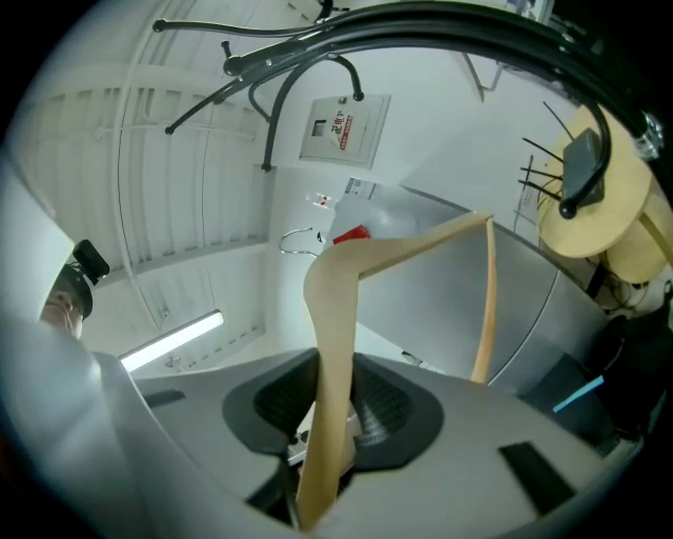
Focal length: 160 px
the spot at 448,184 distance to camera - 24.5 inches.
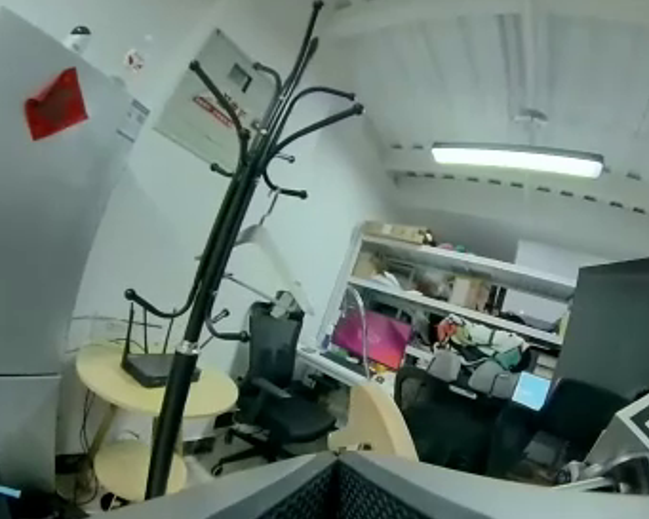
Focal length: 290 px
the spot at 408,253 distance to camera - 105.6 inches.
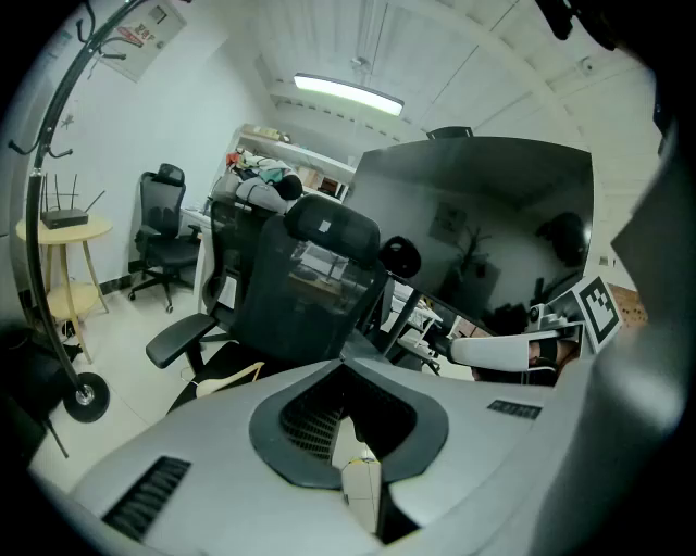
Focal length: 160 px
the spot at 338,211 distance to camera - 23.2 inches.
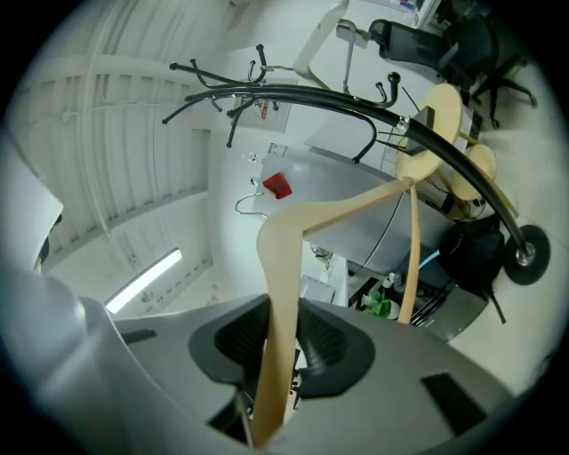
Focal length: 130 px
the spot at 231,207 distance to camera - 72.0 inches.
